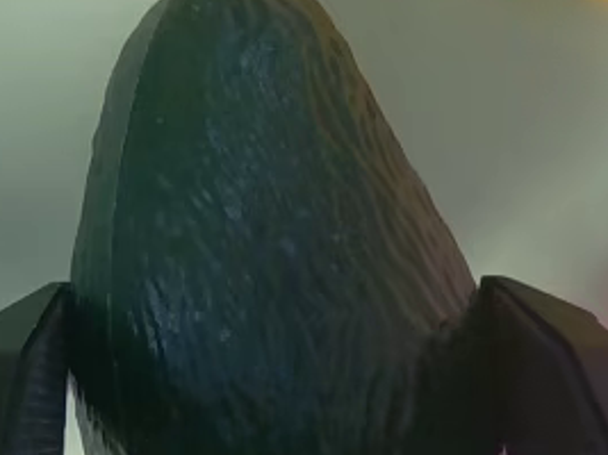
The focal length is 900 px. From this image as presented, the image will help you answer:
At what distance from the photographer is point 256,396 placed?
111 mm

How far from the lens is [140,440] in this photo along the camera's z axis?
11.7 centimetres

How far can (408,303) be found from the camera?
117 millimetres

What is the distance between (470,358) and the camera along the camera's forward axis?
0.409 feet

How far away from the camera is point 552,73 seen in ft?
0.635

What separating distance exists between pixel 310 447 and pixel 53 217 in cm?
7.9

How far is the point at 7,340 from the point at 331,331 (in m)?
0.041

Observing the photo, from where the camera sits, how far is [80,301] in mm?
123

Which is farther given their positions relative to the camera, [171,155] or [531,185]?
[531,185]

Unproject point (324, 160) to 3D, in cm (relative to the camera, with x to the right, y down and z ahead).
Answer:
(0.2, -0.9, 11.6)

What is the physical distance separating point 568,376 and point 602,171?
4.03 inches

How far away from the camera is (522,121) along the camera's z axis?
19.4cm

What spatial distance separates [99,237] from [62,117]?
0.051 m

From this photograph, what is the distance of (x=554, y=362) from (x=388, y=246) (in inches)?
0.98

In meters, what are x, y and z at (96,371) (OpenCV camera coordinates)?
(-0.028, 0.020, 0.120)

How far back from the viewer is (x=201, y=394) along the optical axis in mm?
112

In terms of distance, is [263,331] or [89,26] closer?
[263,331]

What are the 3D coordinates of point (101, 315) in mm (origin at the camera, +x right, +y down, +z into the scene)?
(-27, 12, 118)

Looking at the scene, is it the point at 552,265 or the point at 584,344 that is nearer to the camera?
the point at 584,344

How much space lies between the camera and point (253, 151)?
114 millimetres
